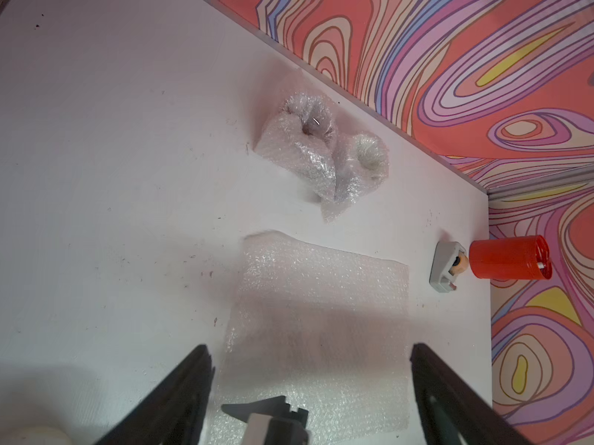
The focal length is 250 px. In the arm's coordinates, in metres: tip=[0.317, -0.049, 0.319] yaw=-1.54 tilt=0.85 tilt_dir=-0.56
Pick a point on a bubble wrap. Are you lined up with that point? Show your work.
Bubble wrap: at (317, 328)
Where the gripper would land, going straight down: (193, 299)
Gap right in the picture ≈ 0.202 m
Gap up in the picture ≈ -0.055 m
Picture right, in the arm's axes = (cos(yaw), sin(yaw)) = (cos(-1.54), sin(-1.54)) = (0.031, -1.000)
Picture up, in the arm's axes = (-sin(yaw), cos(yaw)) = (1.000, 0.031)
Move = gap right · picture right + gap up · picture up = 0.202 · (0.031, -1.000) + (-0.055) · (1.000, 0.031) = (-0.049, -0.204) m
Target = tip + move = (0.317, -0.049) + (-0.049, -0.204) = (0.268, -0.253) m
Distance to move = √((-0.049)² + (-0.204)²) = 0.210 m
Lined up (within 0.02 m)? 0.210 ≥ 0.02, so no
